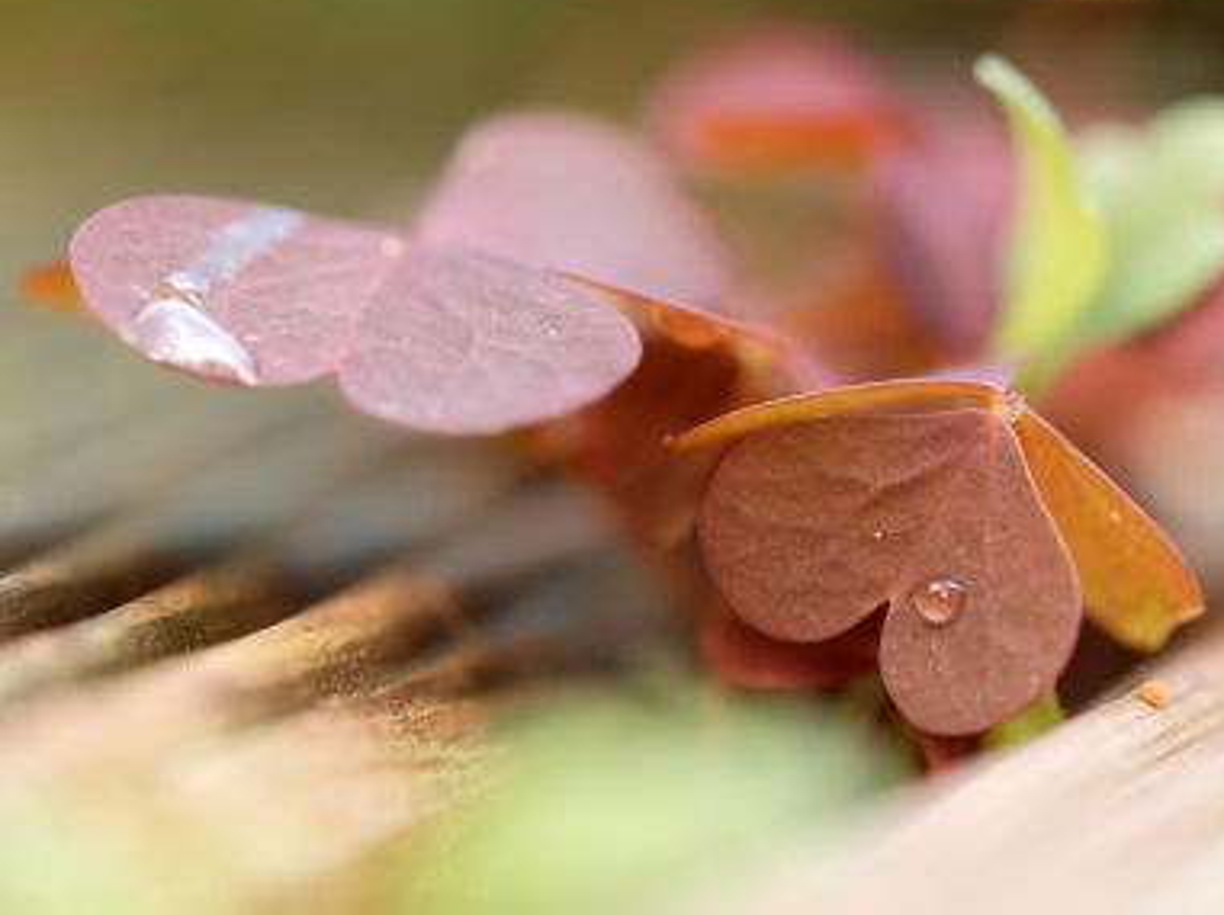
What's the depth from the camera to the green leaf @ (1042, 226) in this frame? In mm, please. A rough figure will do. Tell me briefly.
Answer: Depth: 55 mm.
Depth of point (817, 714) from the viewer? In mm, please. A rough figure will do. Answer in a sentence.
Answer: It's about 52 mm away.
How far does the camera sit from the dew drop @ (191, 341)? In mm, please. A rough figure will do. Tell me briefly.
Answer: Looks like 44 mm.
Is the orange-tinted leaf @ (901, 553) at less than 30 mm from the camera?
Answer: no
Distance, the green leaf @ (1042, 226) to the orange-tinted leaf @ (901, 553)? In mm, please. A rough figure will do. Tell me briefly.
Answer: Straight line: 14 mm.
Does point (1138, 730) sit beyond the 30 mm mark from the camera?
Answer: yes
